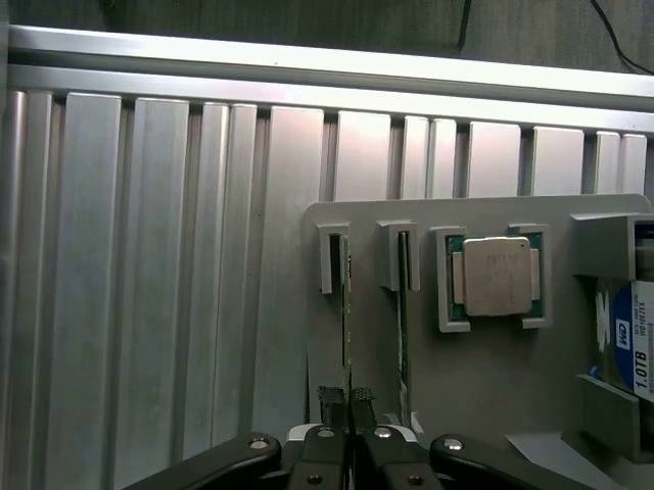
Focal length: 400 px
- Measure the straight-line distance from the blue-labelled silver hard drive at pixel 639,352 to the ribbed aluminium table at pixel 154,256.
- 26.5 centimetres
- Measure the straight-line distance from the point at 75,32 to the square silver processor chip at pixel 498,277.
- 28.0 centimetres
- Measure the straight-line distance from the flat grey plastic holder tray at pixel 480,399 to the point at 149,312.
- 20.1 centimetres
